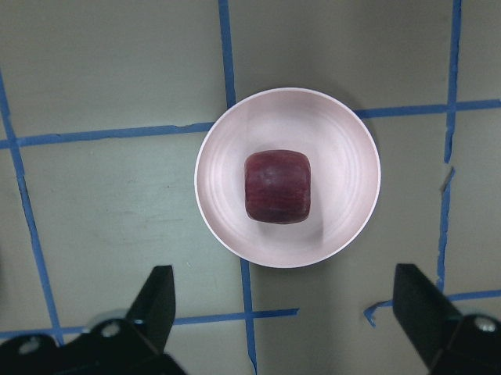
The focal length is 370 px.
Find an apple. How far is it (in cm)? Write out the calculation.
Location: (277, 173)
Edge pixels: (277, 149), (277, 223)
Apparent size = 223 − 149 = 74 px
Actual size ≈ 7.0 cm
Depth = focal length × actual size / apparent size = 370 × 7.0 / 74 = 35.0 cm
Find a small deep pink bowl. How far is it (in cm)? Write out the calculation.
Location: (301, 120)
Edge pixels: (195, 177), (380, 177)
Apparent size = 380 − 195 = 185 px
Actual size ≈ 19.4 cm
Depth = focal length × actual size / apparent size = 370 × 19.4 / 185 = 38.8 cm
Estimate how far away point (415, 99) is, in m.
0.393
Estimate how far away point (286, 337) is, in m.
0.464
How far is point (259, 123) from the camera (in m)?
0.388
